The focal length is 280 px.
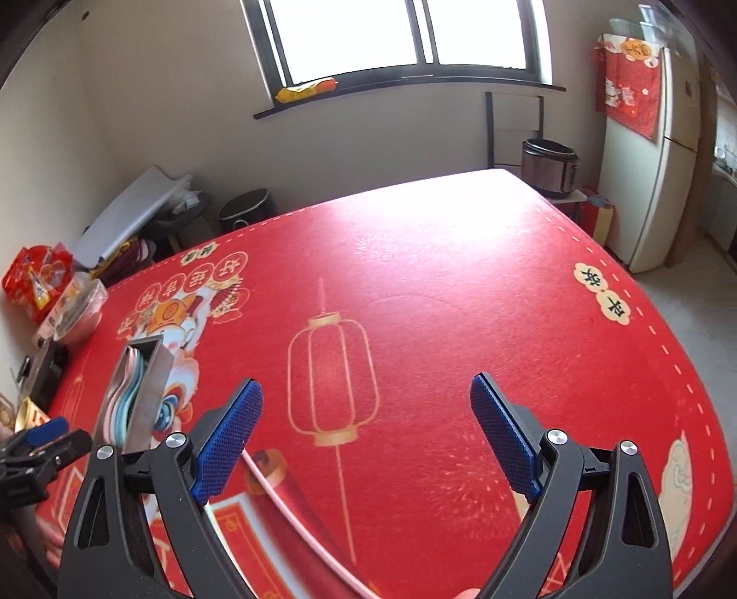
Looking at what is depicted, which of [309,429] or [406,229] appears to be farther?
[406,229]

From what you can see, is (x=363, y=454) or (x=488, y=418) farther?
(x=363, y=454)

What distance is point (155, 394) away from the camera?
277 mm

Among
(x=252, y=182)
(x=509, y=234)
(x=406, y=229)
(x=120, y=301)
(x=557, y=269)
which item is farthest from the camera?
(x=252, y=182)

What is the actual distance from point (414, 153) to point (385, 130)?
17.5cm

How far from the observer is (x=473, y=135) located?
1.106 m

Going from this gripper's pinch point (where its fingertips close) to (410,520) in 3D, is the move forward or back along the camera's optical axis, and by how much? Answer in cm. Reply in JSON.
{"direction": "forward", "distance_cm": 4.0}

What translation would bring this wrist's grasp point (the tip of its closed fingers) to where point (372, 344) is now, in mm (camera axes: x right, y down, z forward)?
(9, 3, 164)

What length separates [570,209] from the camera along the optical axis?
100.6 centimetres

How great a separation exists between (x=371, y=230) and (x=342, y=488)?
0.368 metres

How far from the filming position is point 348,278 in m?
0.373

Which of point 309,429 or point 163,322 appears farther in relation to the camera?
point 163,322

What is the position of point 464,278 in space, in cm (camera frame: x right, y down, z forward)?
(12.3, -3.4, 33.2)

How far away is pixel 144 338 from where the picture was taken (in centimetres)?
31.8

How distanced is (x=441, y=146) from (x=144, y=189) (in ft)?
4.431

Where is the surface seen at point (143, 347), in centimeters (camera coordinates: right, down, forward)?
(-31.7, 5.9, 31.8)

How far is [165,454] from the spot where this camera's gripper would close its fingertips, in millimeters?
91

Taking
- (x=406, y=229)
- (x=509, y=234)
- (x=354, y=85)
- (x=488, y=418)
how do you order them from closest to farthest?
(x=488, y=418)
(x=509, y=234)
(x=406, y=229)
(x=354, y=85)

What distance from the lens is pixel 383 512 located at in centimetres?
17.8

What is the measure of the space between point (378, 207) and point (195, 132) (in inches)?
41.01

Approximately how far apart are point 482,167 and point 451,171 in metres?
0.180

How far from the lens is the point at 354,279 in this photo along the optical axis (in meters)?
0.371

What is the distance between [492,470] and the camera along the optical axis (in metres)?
0.182

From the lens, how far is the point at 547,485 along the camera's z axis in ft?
0.161

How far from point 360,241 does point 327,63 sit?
1.104 metres

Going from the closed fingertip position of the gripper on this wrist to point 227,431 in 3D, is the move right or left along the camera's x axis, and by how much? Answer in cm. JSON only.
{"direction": "left", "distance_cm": 4.7}

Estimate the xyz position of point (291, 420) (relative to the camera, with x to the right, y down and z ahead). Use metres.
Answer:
(-0.068, 0.108, 0.249)
